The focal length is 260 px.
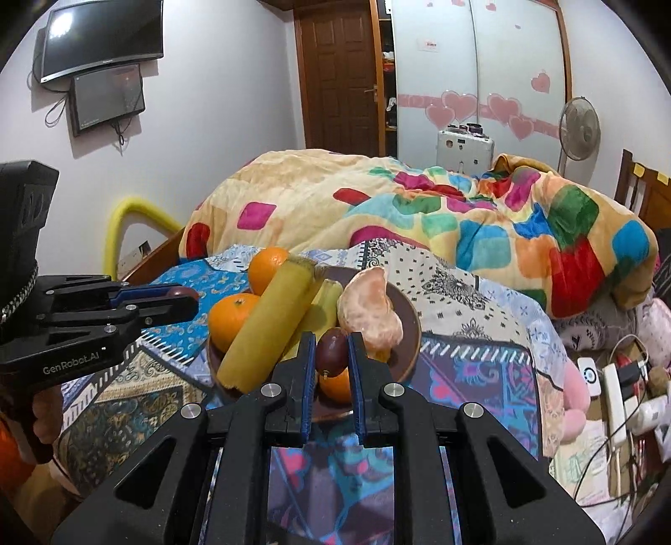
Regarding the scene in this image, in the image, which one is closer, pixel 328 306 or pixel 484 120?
pixel 328 306

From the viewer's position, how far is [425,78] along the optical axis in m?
1.348

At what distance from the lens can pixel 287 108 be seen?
218.9 cm

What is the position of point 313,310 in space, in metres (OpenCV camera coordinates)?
(-0.012, 0.026, 0.212)

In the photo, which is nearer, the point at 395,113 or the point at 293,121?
the point at 395,113

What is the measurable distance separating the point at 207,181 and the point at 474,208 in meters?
1.563

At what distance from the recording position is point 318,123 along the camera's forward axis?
7.641ft

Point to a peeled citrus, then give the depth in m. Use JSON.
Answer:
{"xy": [369, 315], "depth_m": 0.198}

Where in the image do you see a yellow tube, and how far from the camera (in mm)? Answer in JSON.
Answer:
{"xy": [126, 205], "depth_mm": 932}

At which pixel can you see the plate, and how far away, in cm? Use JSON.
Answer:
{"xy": [409, 336], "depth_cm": 20.8}

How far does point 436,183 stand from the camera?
81.2 cm

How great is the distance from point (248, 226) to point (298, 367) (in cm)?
52.7

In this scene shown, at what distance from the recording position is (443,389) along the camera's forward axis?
0.595 ft

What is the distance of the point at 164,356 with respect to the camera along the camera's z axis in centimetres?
22.8

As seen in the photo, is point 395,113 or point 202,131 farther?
point 395,113

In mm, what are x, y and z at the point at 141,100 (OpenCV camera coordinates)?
(-898, -859, 780)

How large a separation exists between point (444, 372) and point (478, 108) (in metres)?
1.962

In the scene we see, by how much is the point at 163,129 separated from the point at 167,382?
4.780 ft

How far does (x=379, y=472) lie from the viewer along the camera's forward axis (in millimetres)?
135

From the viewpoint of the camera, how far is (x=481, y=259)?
1.378 feet
